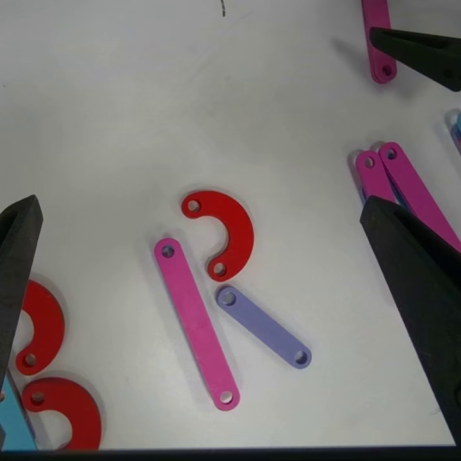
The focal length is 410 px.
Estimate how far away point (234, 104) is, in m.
0.320
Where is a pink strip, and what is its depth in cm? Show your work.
Location: (189, 306)
Opposite edges: (163, 240), (230, 409)
Span in pixels = √((230 - 163)² + (409 - 240)²) = 182 px
Real span ≈ 13.1 cm
Distance from the camera = focal length × real span / span in pixels = 410 × 13.1 / 182 = 29.5 cm
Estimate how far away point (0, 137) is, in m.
0.299
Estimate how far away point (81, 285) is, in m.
0.299
